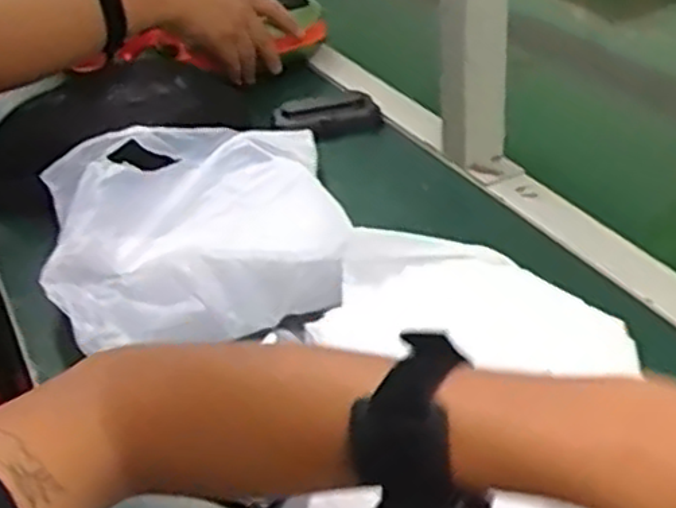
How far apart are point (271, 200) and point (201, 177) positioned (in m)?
0.075

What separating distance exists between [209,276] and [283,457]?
0.300 m

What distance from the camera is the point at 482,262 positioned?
2.001ft

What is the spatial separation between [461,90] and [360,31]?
4.057 feet

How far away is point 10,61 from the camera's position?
81.9cm

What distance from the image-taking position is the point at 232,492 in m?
0.351

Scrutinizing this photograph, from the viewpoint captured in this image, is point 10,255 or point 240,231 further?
point 10,255

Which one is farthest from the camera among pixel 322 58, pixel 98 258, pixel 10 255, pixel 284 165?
pixel 322 58

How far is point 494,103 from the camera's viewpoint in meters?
0.765

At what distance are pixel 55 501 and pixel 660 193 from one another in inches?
38.05

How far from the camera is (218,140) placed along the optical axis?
31.86 inches

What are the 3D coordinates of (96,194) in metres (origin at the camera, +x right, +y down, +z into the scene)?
(-0.201, -0.049, 0.712)

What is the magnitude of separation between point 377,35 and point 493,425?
174.6cm

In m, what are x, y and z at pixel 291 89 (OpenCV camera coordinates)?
(-0.051, -0.180, 0.954)

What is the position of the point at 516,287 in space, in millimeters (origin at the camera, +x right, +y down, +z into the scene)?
(121, 23, 595)

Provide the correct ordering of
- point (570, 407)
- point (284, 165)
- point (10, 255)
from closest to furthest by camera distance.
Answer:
point (570, 407), point (284, 165), point (10, 255)

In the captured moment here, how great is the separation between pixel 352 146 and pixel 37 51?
32.0 cm

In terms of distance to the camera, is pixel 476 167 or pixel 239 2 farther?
pixel 239 2

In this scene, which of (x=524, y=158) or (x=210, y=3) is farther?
(x=524, y=158)

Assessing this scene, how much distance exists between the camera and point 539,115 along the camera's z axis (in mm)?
1064

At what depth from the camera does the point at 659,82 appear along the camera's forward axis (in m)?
1.327

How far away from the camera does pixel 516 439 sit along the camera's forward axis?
291 millimetres

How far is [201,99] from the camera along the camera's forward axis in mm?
987
